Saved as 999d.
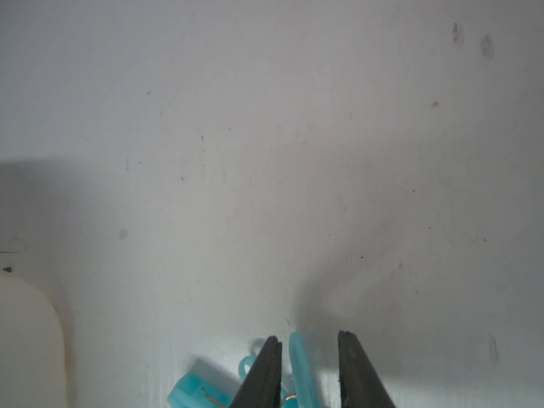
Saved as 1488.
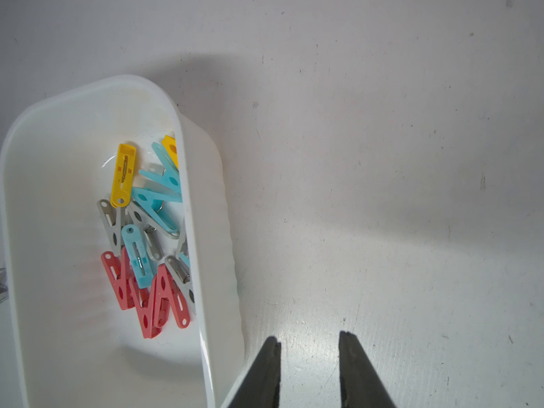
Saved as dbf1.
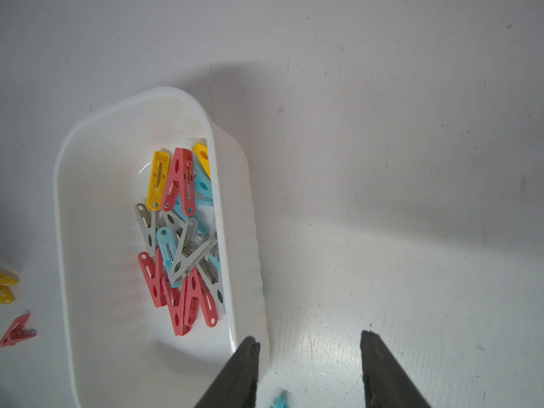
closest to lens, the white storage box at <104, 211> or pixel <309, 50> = pixel <309, 50>
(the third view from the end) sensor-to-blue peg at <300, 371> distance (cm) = 10.2
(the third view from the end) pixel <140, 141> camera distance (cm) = 12.7
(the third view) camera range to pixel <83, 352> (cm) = 19.1
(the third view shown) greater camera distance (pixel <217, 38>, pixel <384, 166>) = pixel <217, 38>
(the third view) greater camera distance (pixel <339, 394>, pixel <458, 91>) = pixel <339, 394>
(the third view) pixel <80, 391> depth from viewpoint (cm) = 18.3
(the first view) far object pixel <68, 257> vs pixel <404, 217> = pixel <68, 257>
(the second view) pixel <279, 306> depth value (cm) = 18.8
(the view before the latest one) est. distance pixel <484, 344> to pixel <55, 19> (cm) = 46.9
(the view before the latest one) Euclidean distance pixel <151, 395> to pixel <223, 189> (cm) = 18.5
